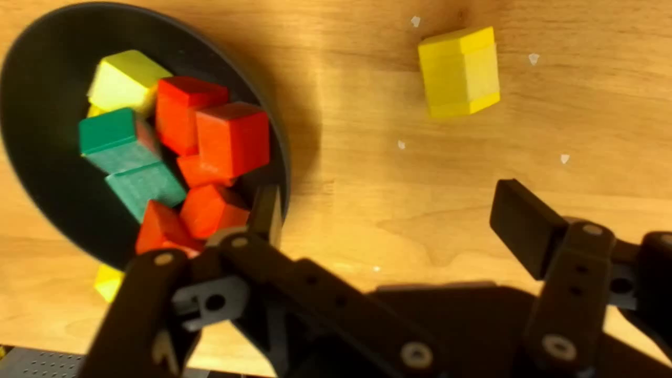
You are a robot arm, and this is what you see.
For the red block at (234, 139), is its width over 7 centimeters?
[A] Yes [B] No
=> B
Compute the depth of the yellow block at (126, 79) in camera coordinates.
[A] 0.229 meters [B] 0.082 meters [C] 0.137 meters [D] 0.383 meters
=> A
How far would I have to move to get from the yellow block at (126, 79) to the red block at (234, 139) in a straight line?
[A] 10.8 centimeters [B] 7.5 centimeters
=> B
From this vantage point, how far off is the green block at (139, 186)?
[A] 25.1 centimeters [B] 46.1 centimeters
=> A
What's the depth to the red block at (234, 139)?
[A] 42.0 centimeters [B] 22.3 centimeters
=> B
